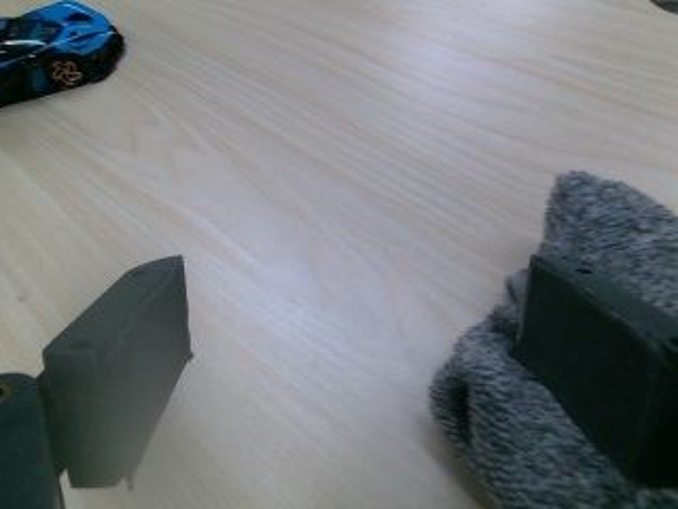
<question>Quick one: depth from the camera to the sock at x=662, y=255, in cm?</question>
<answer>11.9 centimeters or so.</answer>
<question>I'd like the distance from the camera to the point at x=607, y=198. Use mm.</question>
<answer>Estimated at 136 millimeters.</answer>
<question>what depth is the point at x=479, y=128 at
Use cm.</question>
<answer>I'd say 23.0 centimeters.</answer>
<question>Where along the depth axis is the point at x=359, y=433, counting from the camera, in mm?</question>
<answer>It's 157 millimeters away.</answer>
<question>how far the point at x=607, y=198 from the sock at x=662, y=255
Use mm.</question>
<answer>24 millimeters or so.</answer>
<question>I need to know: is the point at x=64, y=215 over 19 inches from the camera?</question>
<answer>No</answer>
